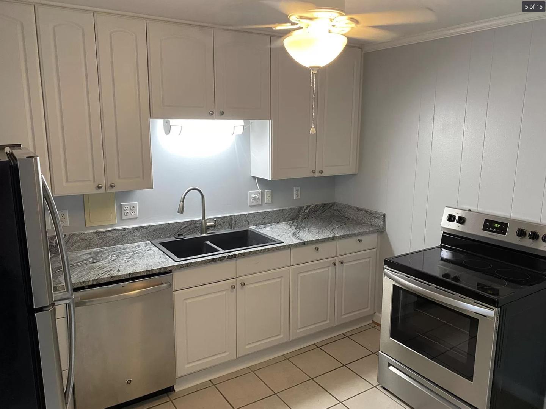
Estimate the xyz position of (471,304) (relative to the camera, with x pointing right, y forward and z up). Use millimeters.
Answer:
(990, 2064, -500)

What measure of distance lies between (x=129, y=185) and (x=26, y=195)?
1352 mm

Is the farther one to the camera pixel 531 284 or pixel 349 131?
pixel 349 131

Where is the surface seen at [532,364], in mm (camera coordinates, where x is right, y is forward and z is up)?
(1390, 2219, -861)

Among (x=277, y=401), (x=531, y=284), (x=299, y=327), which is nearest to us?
(x=531, y=284)

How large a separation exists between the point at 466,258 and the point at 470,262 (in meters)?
0.07

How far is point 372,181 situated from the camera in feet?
11.0

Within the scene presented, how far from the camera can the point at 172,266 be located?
2.36 meters

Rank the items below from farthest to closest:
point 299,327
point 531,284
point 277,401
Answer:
point 299,327 > point 277,401 > point 531,284

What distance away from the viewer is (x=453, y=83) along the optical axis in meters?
2.68

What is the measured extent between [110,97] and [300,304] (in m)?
1.84

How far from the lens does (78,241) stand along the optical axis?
2588 mm

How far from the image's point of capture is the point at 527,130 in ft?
7.66

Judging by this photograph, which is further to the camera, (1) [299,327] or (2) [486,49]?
(1) [299,327]

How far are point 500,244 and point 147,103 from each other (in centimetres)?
224

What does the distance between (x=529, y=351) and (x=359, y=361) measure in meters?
1.10

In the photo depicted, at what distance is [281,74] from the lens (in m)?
2.88

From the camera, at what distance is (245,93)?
2744 mm

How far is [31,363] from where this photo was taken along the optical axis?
119 cm

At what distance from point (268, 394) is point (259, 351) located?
356 mm

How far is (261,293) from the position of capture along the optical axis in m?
2.76

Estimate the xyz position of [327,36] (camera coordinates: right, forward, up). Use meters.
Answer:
(0.24, 1.80, 0.73)

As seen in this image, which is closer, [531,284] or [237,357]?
[531,284]
